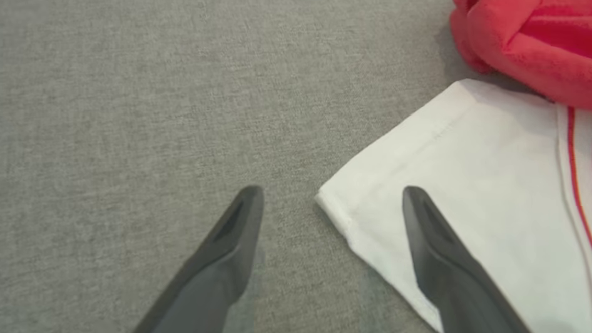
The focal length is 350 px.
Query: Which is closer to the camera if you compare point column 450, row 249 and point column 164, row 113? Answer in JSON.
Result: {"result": "point column 450, row 249"}
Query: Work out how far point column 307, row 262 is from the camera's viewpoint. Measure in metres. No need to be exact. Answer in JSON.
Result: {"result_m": 0.13}
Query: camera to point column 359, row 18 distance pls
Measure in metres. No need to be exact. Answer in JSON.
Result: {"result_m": 0.21}
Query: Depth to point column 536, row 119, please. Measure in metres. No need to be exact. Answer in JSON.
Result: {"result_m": 0.16}
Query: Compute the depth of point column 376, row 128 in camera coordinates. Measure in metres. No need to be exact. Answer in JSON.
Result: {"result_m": 0.16}
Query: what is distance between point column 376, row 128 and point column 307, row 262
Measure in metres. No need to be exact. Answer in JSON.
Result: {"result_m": 0.07}
